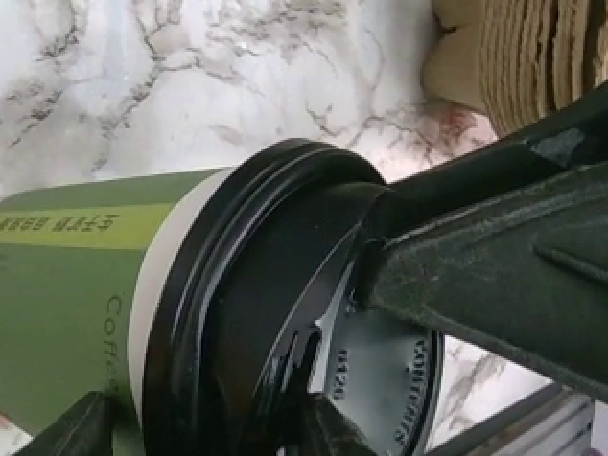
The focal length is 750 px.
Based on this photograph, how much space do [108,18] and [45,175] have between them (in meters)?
0.055

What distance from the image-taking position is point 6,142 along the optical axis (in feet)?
0.699

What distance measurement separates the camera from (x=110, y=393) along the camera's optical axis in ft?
0.437

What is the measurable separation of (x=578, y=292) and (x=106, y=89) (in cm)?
15.6

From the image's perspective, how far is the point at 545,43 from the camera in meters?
0.359

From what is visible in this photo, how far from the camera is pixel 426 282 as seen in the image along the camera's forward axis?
156mm

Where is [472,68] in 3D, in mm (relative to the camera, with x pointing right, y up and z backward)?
(82, 77, -389)

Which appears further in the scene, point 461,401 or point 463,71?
point 461,401

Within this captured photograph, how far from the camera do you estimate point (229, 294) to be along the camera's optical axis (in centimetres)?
12.6

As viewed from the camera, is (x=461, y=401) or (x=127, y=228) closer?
(x=127, y=228)

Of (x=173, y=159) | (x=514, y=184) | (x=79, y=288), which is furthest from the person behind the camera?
(x=173, y=159)

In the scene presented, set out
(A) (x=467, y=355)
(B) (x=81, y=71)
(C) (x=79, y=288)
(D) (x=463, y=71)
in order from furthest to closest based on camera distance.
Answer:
(A) (x=467, y=355), (D) (x=463, y=71), (B) (x=81, y=71), (C) (x=79, y=288)

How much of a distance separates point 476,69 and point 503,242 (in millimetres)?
239

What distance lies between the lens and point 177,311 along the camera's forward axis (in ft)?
0.401

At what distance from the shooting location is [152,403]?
0.124 metres

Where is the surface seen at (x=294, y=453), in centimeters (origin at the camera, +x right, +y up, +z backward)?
(-0.2, -4.1, -13.5)

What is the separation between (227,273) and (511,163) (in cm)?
8.0

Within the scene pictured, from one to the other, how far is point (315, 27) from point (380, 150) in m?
0.081

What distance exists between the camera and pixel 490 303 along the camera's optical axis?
0.160 m

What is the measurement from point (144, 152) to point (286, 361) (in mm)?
148

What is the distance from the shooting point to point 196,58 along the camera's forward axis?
0.276m

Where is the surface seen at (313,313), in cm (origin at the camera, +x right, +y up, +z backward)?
(0.2, -1.5, -13.1)

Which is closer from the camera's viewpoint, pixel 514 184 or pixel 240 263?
pixel 240 263
